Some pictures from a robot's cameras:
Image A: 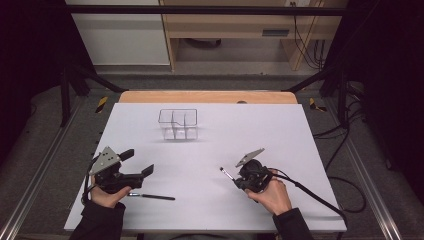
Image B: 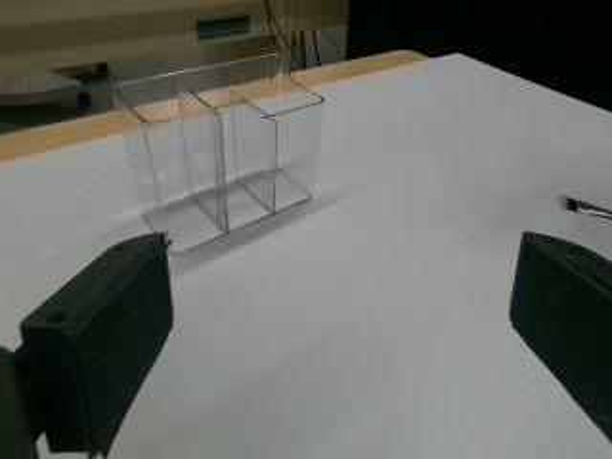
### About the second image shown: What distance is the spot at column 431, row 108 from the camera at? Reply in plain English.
Looking through the camera, the spot at column 431, row 108 is about 50.4cm away.

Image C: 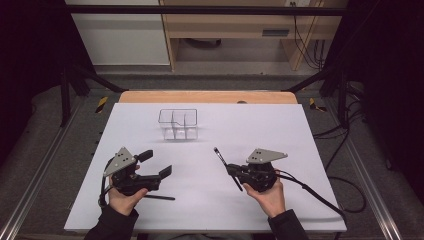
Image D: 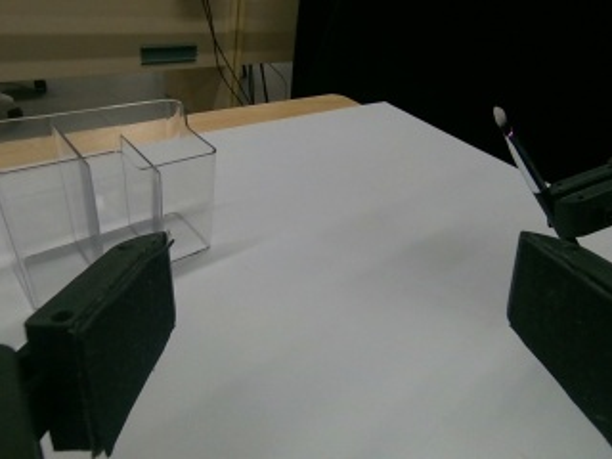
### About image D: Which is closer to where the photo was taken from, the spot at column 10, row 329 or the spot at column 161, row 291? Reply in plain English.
Weighing the spot at column 10, row 329 against the spot at column 161, row 291 for camera distance, the nearer is the spot at column 161, row 291.

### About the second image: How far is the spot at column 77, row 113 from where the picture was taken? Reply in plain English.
The camera sees the spot at column 77, row 113 at a depth of 168.6cm.

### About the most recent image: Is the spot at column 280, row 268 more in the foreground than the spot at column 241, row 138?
Yes

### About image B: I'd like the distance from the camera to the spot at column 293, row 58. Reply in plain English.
As far as I can tell, the spot at column 293, row 58 is 183.0cm from the camera.

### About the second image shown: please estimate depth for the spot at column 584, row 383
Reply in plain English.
Looking through the camera, the spot at column 584, row 383 is about 7.6cm away.

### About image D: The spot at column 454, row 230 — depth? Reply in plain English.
The camera is separated from the spot at column 454, row 230 by 41.2cm.

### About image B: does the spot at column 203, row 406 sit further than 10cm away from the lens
Yes

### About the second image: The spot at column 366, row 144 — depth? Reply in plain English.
From where the picture was taken, the spot at column 366, row 144 is about 42.3cm away.

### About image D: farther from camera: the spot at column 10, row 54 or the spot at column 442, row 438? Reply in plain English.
As for the spot at column 10, row 54 and the spot at column 442, row 438, the farther away is the spot at column 10, row 54.

